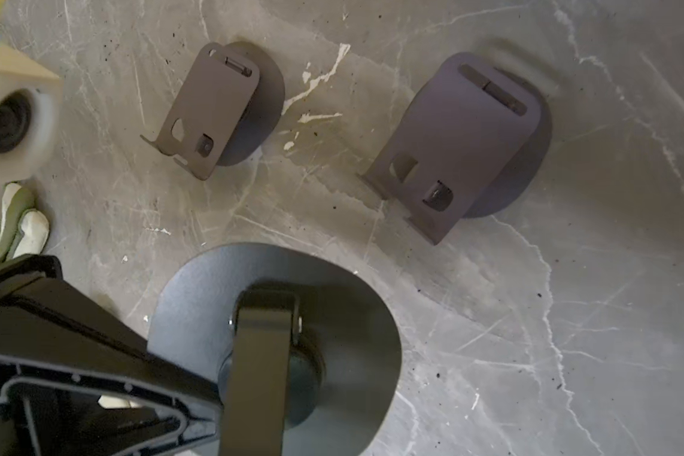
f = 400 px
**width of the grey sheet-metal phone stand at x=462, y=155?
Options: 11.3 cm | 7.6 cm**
7.6 cm

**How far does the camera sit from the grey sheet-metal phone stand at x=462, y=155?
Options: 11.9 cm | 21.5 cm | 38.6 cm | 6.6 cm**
21.5 cm

